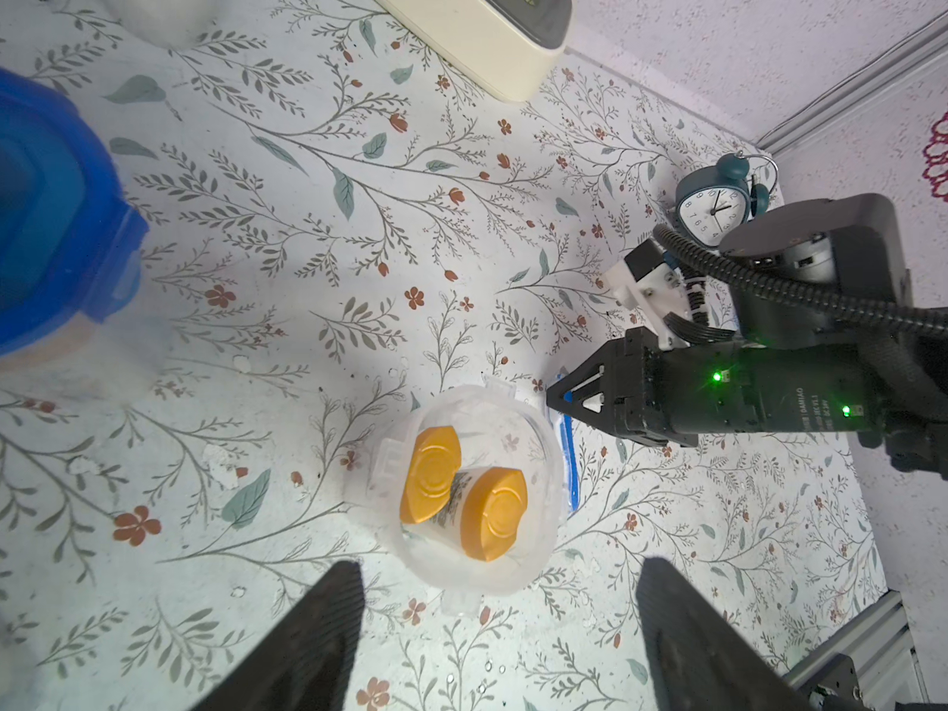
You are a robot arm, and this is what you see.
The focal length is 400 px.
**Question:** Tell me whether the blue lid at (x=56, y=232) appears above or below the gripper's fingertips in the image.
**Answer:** above

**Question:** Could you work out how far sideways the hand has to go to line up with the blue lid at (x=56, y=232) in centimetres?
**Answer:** left: 12.6

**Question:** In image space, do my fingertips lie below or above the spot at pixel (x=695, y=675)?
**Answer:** above

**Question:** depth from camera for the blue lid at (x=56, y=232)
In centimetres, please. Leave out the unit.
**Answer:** 11.0

